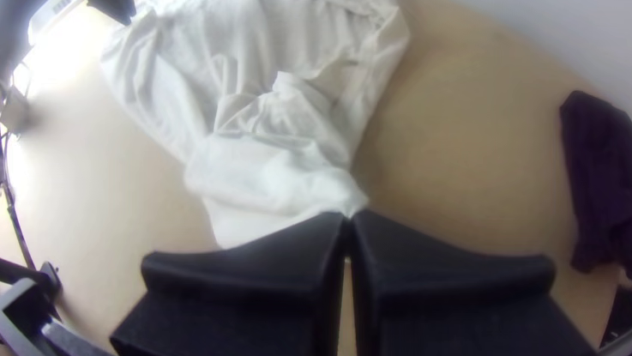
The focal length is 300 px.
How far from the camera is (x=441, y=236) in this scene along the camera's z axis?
264mm

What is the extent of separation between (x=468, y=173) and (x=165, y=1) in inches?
22.33

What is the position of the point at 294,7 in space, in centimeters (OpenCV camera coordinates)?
(-3.9, -25.6, 39.3)

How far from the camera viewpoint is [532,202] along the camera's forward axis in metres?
0.27

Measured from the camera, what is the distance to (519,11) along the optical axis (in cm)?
40.7

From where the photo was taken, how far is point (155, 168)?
0.983ft

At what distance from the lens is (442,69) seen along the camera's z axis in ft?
1.12

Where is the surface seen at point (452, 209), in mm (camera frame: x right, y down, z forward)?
(135, 35, 273)

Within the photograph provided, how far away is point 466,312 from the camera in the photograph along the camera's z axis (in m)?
0.04

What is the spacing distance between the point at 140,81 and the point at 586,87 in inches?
28.42

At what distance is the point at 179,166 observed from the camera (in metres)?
0.30

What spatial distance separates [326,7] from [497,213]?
0.37 metres

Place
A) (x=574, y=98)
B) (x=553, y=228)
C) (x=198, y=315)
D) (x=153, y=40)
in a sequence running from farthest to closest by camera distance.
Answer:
1. (x=153, y=40)
2. (x=574, y=98)
3. (x=553, y=228)
4. (x=198, y=315)

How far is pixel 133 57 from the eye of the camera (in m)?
0.37

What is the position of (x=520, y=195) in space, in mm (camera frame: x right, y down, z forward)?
(227, 27, 273)

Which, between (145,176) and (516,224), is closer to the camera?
(516,224)

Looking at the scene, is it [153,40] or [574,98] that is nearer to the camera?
[574,98]

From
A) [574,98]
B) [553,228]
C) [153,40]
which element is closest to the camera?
[553,228]

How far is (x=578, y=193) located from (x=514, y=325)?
1.160 ft

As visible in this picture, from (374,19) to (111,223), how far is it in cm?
43.8

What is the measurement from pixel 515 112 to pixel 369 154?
213 mm

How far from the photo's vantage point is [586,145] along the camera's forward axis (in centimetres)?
25.2

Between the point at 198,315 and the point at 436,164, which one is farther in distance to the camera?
the point at 436,164
